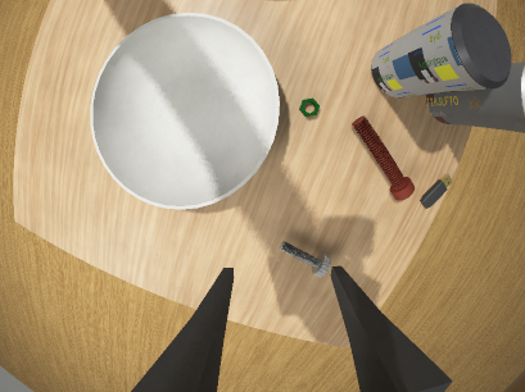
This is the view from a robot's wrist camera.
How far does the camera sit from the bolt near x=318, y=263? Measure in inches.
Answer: 10.2 in
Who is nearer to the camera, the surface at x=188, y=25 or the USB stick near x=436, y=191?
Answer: the surface at x=188, y=25
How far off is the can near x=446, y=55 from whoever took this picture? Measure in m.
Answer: 0.109 m
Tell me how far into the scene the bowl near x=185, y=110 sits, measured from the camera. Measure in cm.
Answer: 23.2 cm
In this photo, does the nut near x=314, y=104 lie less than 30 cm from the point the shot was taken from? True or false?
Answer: true
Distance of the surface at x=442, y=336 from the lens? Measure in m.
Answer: 1.428 m
